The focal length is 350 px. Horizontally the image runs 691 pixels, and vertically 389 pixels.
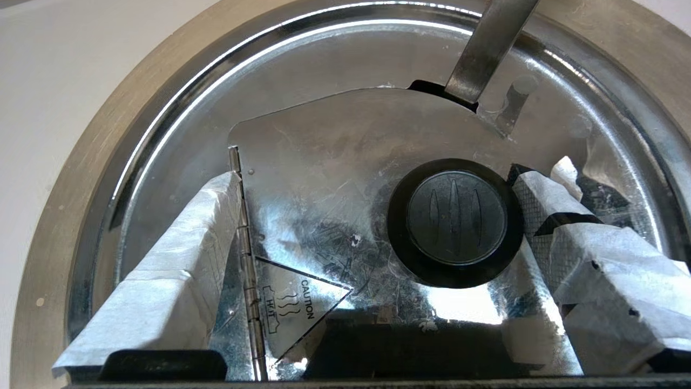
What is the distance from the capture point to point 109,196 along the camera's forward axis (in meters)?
0.155

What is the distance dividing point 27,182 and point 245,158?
117 millimetres

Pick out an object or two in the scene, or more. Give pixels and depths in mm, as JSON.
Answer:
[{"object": "black knob", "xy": [455, 222], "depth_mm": 110}, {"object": "lid", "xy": [334, 178], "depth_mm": 137}, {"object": "slanted flat steel handle", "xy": [486, 48], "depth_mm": 130}]

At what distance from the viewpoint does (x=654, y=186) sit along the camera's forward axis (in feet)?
0.410

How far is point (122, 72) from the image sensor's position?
18.3 centimetres

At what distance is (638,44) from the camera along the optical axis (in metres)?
0.138

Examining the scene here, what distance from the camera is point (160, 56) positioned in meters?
0.173

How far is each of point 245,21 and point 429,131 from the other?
0.346 feet

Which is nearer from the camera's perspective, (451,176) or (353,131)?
(451,176)

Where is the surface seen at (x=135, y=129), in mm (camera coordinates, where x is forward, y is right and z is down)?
(163, -100, -31)

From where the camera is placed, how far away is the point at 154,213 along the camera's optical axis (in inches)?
6.02

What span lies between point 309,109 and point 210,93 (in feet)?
0.167

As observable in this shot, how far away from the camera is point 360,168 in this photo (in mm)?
141

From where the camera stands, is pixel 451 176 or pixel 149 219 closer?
pixel 451 176

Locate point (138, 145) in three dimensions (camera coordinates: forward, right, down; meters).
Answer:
(0.160, -0.097, -0.023)

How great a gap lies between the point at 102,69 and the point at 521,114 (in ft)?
0.689

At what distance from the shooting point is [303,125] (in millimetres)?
154

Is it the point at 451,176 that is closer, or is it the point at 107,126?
the point at 451,176
